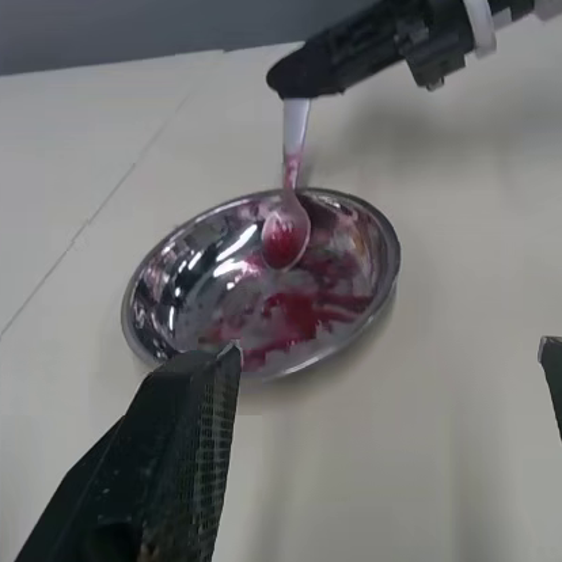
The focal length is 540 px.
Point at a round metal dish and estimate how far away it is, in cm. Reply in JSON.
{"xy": [202, 292], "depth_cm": 28.8}
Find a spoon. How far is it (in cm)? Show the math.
Position in the image: (287, 228)
Endpoints: (286, 99), (286, 269)
Apparent size = 269 − 99 = 170 px
Physical size ≈ 9.7 cm
Depth = focal length × physical size / apparent size = 540 × 9.7 / 170 = 30.8 cm
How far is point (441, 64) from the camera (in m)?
0.276
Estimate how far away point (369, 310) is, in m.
0.237
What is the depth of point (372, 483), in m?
0.201
